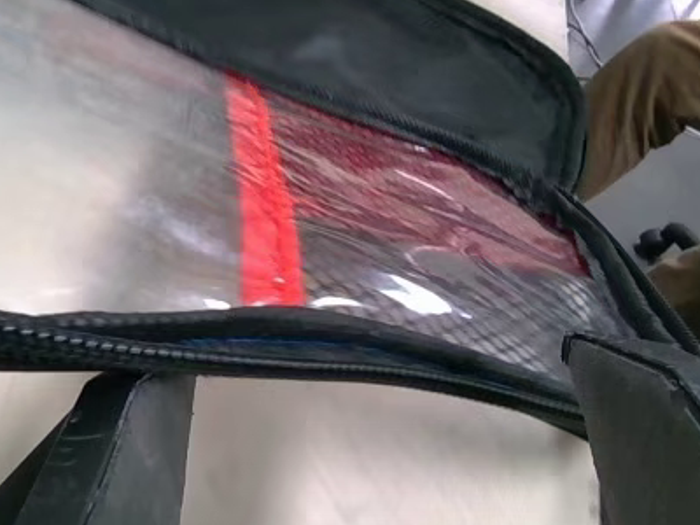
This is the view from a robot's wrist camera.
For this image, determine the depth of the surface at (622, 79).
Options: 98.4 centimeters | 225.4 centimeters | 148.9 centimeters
98.4 centimeters
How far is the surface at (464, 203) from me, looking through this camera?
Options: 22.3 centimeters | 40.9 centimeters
22.3 centimeters
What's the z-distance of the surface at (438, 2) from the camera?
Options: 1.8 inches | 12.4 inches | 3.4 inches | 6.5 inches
12.4 inches
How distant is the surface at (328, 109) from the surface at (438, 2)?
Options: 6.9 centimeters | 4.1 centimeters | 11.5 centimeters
11.5 centimeters
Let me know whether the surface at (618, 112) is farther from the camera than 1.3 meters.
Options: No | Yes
No
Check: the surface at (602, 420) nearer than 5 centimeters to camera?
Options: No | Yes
No
